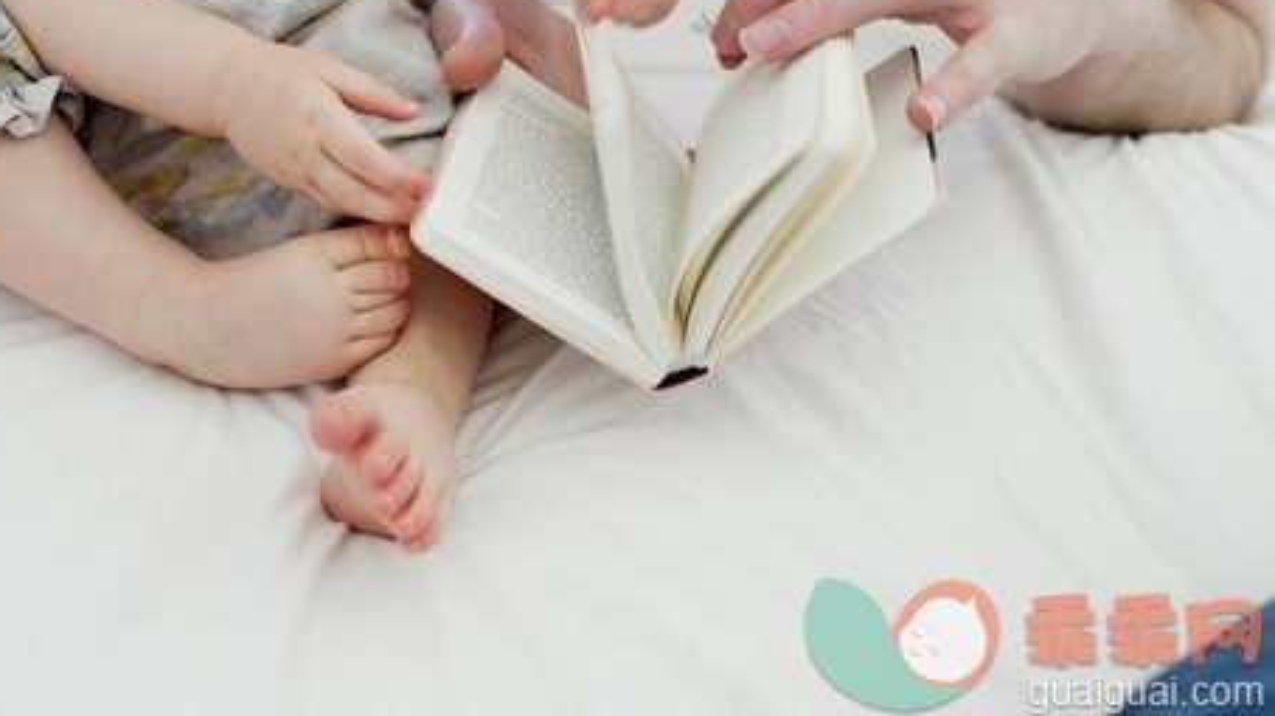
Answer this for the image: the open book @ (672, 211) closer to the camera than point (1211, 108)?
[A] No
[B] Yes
[B]
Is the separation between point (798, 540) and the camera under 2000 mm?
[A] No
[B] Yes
[B]
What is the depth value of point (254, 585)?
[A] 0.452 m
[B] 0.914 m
[B]
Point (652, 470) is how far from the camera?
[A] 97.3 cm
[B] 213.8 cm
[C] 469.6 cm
[A]
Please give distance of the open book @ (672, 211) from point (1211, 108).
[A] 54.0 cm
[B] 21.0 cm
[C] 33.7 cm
[C]
